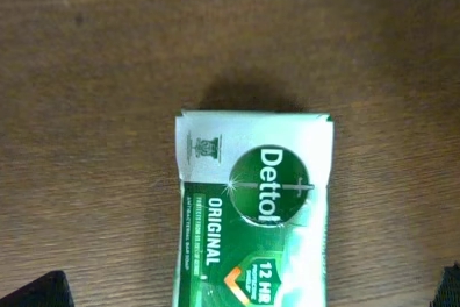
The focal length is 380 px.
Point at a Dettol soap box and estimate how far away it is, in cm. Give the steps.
Pixel: (253, 156)
Opposite edges: (181, 232), (324, 235)
Span in pixels = √((324 − 181)² + (235 − 232)²) = 143 px
Actual span ≈ 5.0 cm
Depth = focal length × actual span / span in pixels = 380 × 5.0 / 143 = 13.3 cm
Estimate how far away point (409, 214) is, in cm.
15.9
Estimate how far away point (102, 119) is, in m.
0.159
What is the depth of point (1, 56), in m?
0.159
